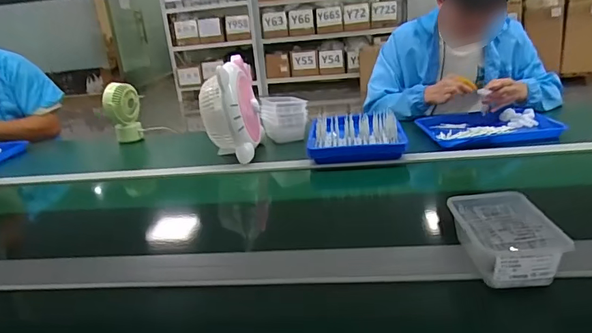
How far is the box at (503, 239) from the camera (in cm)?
63.7
